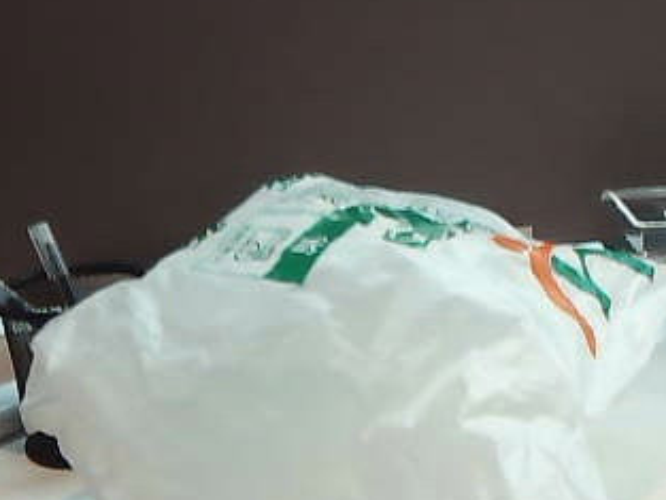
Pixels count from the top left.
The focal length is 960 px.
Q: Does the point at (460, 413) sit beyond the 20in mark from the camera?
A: No
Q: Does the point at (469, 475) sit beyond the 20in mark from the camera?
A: No
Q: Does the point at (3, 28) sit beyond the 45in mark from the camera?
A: No
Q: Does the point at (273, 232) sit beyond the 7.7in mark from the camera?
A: Yes
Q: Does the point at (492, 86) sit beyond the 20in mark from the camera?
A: Yes
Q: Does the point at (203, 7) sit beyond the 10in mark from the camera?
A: Yes
